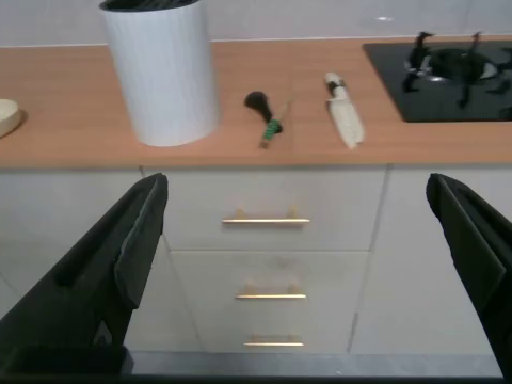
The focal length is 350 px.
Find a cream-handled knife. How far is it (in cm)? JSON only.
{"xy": [345, 110], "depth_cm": 56.2}
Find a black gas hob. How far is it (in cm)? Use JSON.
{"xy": [489, 69], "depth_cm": 67.7}
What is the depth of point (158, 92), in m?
0.46
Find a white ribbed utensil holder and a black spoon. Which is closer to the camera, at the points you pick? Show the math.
White ribbed utensil holder: pixel (162, 70), depth ~ 44.5 cm
Black spoon: pixel (258, 105), depth ~ 58.4 cm
Depths: 44.5 < 58.4
Answer: white ribbed utensil holder
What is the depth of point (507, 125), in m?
0.55
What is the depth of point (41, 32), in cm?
94.1
